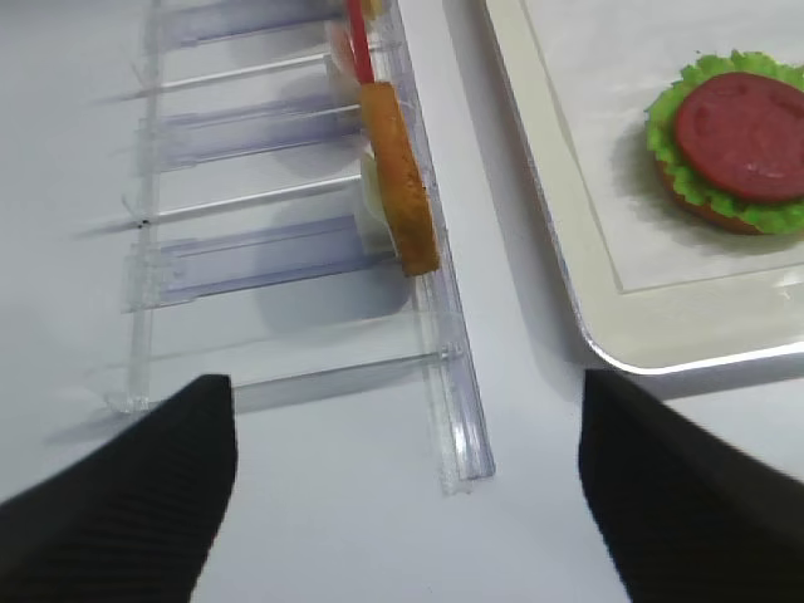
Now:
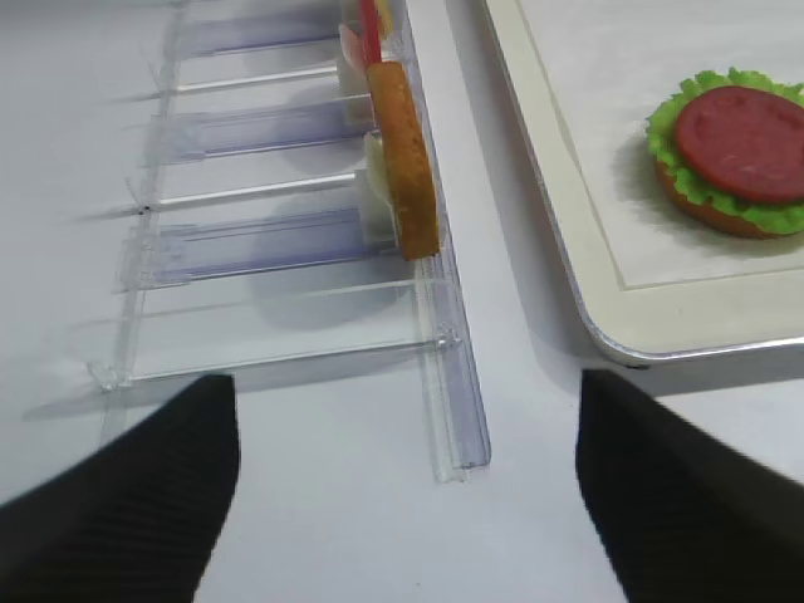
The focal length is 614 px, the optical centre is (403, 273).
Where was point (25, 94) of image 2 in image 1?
[9, 98]
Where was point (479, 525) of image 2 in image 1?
[486, 537]
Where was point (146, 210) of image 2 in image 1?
[144, 224]
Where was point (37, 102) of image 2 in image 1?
[21, 106]
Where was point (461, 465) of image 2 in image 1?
[467, 477]
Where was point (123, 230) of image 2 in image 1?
[124, 247]
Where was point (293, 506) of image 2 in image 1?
[310, 524]
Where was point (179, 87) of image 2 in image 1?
[164, 83]
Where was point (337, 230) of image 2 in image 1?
[336, 239]
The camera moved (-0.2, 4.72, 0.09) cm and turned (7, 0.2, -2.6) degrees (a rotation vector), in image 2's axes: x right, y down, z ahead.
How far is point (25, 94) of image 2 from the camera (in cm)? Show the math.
Match in image 1: (9, 98)
Lens distortion: small
Corrected for the turn = (9, 98) rotated by (-7, -0.2, 2.6) degrees = (24, 159)
Parallax in y = 159 - 94 = 65 px
Pixels from centre = 159 - 273 = -114 px
Depth = (focal length * move down - pixels from centre * move ahead) / parallax = (614 * 4.72 - (-114) * 0.09) / 65 = (2898.08 - (-10.26)) / 65 = 2908.34 / 65 = 44.7 cm
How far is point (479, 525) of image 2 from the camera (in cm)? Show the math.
Match in image 1: (486, 537)
Lens distortion: small
Corrected for the turn = (486, 537) rotated by (-7, -0.2, 2.6) degrees = (474, 635)
Parallax in y = 635 - 525 = 110 px
Pixels from centre = 635 - 273 = 362 px
Depth = (focal length * move down - pixels from centre * move ahead) / parallax = (614 * 4.72 - 362 * 0.09) / 110 = (2898.08 - 32.58) / 110 = 2865.5 / 110 = 26.1 cm
